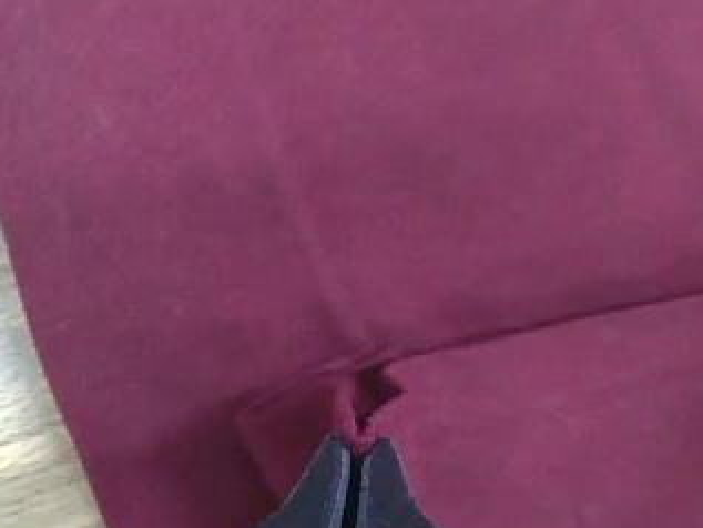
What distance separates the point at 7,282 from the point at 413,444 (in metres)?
0.097

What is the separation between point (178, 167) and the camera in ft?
0.629

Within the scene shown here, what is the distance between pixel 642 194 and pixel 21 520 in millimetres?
175

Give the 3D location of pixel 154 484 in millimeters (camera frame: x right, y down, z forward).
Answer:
(-43, 49, 190)

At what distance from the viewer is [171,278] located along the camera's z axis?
191mm

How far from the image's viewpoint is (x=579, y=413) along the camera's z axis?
22.3 cm

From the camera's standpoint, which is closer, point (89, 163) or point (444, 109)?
point (89, 163)

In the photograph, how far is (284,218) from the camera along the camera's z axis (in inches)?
7.89

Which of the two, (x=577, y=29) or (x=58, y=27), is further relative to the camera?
(x=577, y=29)

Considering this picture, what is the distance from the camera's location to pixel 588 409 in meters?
0.224

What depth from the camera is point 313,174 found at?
20.4cm

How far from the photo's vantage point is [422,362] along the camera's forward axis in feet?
0.676

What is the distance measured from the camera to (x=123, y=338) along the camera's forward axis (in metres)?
0.188

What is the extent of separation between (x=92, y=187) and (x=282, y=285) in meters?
0.046

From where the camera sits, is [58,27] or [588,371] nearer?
[58,27]

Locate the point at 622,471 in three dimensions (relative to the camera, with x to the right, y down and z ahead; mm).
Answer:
(74, 56, 228)

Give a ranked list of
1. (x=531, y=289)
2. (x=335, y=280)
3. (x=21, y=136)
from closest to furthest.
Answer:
(x=21, y=136) → (x=335, y=280) → (x=531, y=289)

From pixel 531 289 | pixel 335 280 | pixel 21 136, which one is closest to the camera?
pixel 21 136

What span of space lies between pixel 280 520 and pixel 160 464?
9.4 cm

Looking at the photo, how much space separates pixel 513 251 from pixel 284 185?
62 millimetres

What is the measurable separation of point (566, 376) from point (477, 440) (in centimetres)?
3.0

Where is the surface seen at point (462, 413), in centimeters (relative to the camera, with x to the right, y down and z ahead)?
(2.7, 3.7, 21.0)

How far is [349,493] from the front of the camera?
11.6 cm
